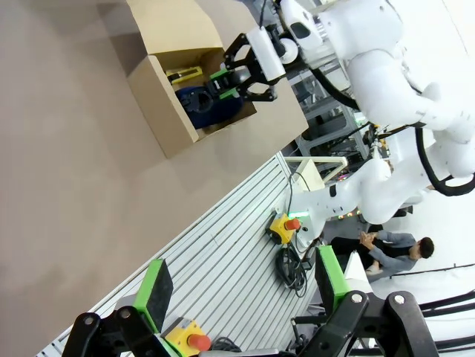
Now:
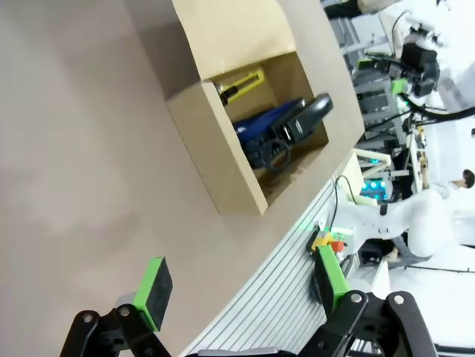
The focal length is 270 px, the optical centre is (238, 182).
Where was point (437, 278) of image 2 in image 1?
[424, 280]
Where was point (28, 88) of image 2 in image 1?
[39, 59]
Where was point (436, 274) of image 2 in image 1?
[425, 276]
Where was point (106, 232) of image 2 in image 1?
[80, 152]
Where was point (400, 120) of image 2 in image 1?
[360, 134]
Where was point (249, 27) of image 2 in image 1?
[183, 28]
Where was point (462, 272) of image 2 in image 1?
[449, 269]
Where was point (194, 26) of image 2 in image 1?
[144, 24]
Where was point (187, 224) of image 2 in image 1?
[141, 159]
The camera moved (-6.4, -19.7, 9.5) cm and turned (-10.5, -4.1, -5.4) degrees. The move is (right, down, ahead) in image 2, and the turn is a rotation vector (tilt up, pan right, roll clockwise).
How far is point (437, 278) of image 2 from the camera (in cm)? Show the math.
Match in image 1: (424, 280)
Lens distortion: too large to triangulate
Depth ≈ 213.0 cm
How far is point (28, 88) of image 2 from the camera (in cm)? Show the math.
Match in image 1: (39, 59)
Lens distortion: too large to triangulate
Depth ≈ 21.7 cm
